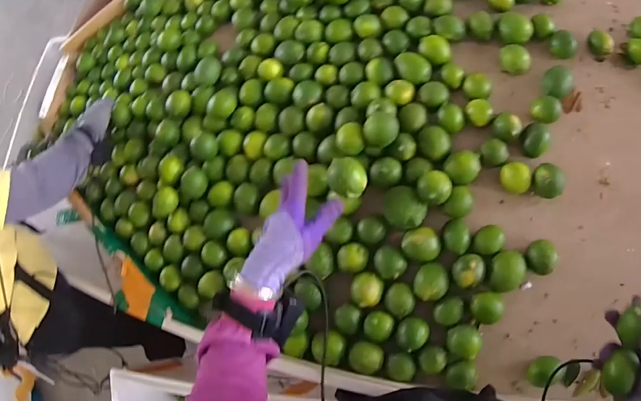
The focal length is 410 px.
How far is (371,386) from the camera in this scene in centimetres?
53.2

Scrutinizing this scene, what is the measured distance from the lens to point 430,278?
0.59 meters

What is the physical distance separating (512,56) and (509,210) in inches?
10.41

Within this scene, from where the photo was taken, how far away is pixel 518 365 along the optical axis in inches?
21.57

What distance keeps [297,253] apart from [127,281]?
46.4 cm

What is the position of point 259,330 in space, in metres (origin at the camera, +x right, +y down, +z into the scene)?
(-0.066, 0.138, 0.423)

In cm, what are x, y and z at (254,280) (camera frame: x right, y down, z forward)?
(-7.0, 8.3, 42.2)

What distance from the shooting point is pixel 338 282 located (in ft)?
2.22

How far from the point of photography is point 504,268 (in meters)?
0.55

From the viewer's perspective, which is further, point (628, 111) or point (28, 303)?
point (28, 303)

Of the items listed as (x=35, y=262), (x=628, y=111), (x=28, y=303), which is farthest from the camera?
(x=35, y=262)

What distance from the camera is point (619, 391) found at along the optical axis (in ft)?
1.19

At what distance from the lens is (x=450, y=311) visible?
0.57 m

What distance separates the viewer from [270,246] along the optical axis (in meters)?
0.44

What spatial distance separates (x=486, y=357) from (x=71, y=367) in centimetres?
186.2

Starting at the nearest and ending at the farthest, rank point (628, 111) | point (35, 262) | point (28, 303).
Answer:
1. point (628, 111)
2. point (28, 303)
3. point (35, 262)

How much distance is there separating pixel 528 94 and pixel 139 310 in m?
0.80

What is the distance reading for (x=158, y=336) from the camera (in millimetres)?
1321

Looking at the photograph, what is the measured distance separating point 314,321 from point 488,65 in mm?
549

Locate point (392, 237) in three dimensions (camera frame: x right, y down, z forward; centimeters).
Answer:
(11.3, 5.8, 64.2)

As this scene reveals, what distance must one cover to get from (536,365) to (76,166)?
879 mm
